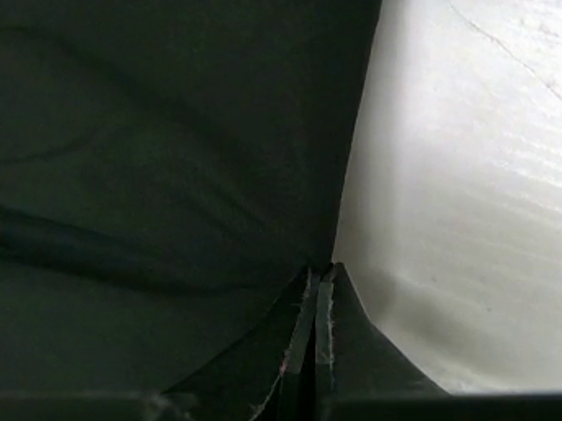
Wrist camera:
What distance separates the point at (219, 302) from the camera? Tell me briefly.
Roughly 20.1cm.
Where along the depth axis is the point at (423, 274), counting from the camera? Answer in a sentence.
Its depth is about 17.3cm.
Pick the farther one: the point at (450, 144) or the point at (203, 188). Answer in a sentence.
My answer is the point at (203, 188).
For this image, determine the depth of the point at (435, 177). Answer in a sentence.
I'd say 17.0cm.
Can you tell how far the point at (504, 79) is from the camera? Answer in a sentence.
It's 15.8cm away.
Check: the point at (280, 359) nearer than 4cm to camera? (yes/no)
No
